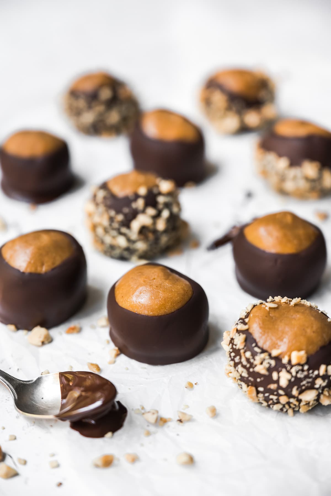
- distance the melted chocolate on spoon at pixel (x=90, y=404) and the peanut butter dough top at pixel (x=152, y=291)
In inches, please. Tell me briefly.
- I get 1.6 inches.
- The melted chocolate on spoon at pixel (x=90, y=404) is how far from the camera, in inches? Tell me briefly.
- 9.2 inches or so.
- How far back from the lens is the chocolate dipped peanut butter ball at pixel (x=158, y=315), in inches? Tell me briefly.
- Roughly 9.7 inches.
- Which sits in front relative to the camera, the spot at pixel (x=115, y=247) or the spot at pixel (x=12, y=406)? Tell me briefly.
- I'd say the spot at pixel (x=12, y=406).
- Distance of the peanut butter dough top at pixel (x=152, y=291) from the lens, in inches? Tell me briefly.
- Estimated at 9.8 inches.
